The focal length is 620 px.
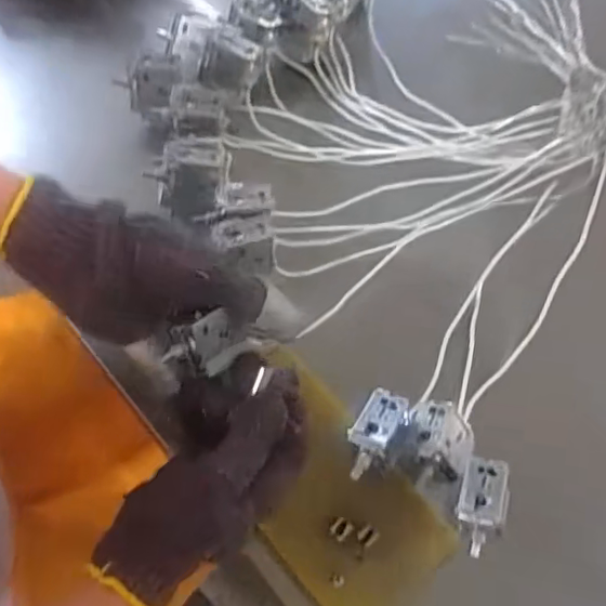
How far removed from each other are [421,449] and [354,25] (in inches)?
17.42

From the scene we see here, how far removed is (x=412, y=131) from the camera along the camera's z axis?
1.736 feet

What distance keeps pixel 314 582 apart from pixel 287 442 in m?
0.10

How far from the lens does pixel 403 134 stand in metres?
0.53

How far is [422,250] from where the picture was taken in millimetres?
574

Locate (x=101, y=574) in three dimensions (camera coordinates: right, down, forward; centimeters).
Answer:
(-10.5, 14.3, 30.2)

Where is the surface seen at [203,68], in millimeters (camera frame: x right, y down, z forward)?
(-79, -179, 500)

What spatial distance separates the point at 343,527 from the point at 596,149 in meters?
0.31

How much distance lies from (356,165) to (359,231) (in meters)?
0.06

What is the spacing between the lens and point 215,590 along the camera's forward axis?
1156 millimetres

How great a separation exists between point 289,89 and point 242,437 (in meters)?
0.36

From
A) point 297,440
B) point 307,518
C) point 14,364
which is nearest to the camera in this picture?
point 297,440

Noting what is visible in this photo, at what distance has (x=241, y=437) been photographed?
0.34 metres

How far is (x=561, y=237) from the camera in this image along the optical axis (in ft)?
1.86

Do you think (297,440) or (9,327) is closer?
(297,440)

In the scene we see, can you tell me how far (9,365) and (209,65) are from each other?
11.59 inches

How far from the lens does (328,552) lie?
1.277 feet

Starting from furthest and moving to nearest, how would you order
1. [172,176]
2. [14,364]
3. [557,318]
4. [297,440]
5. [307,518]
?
[557,318]
[14,364]
[172,176]
[307,518]
[297,440]

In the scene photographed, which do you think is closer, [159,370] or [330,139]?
[159,370]

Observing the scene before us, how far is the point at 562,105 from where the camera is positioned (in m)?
0.46

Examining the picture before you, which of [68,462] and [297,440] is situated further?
[68,462]

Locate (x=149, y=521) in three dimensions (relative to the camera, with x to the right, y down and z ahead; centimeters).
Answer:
(-8.1, 11.7, 31.4)

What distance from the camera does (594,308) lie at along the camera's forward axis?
0.57m
